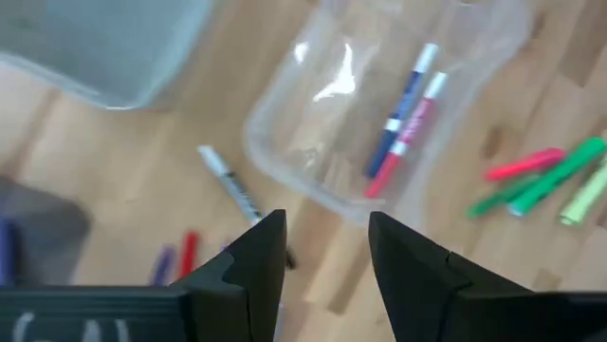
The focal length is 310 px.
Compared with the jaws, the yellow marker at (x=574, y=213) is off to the right.
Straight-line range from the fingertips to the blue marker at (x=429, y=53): 255 millimeters.
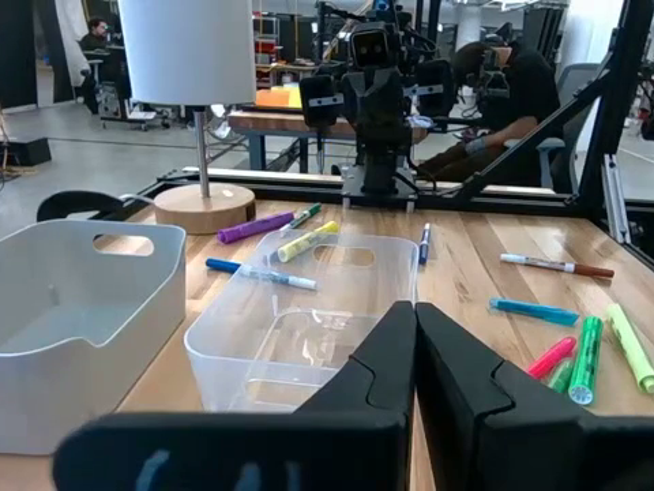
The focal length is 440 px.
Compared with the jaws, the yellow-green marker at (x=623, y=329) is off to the right.
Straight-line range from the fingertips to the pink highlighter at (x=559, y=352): 318 millimeters.
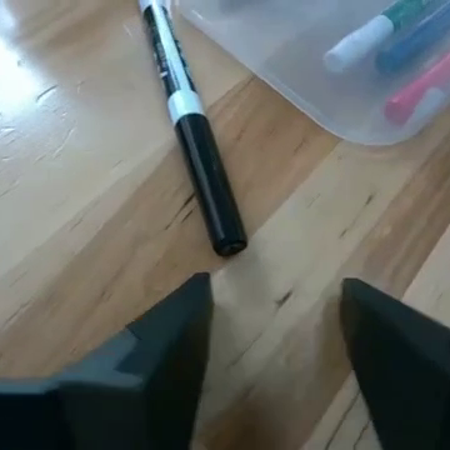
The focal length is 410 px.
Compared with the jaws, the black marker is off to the left.
